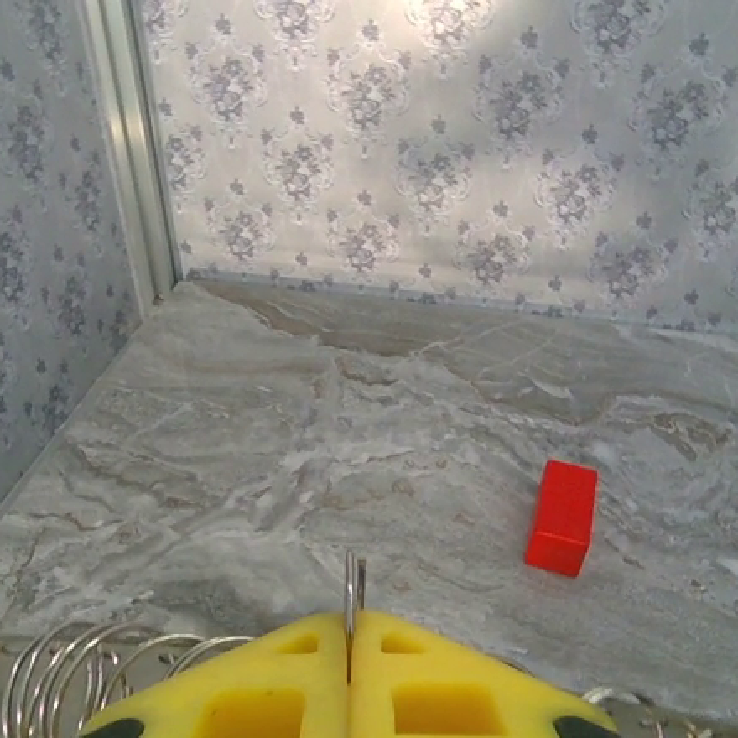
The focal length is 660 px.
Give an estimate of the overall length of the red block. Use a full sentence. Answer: A ruler laid along the red block would read about 0.064 meters.
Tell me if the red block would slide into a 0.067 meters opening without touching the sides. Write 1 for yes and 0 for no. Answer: 1
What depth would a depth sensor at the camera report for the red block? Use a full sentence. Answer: The picture puts the red block at a depth of 0.351 meters.
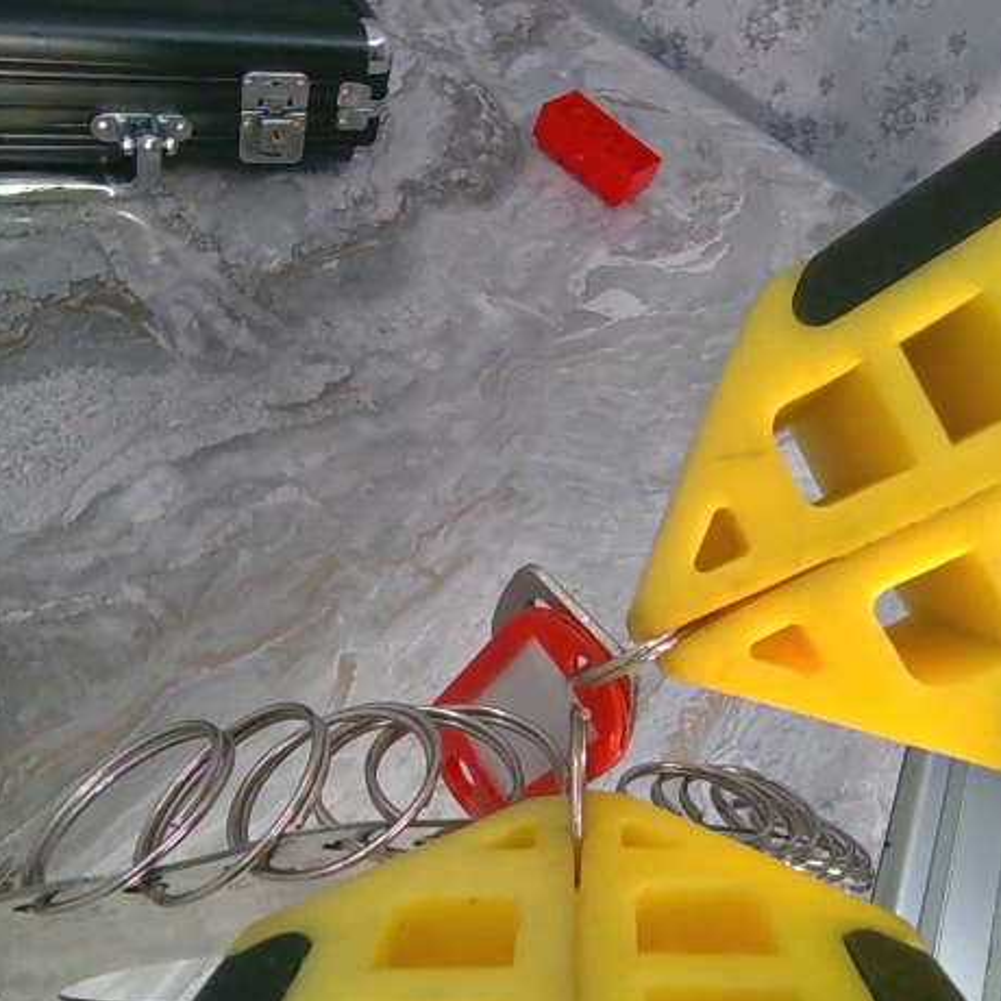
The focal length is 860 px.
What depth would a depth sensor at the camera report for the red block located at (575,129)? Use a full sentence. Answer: The picture puts the red block located at (575,129) at a depth of 0.451 meters.
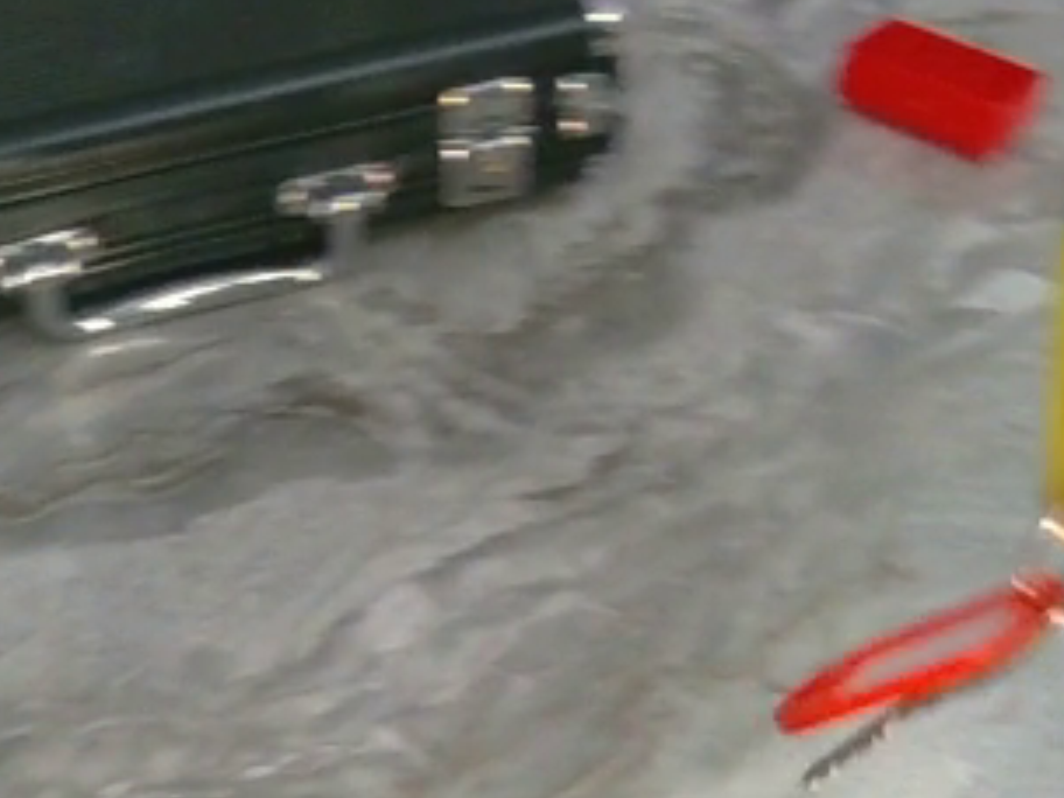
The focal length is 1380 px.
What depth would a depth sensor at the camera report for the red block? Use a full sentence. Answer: The picture puts the red block at a depth of 0.481 meters.
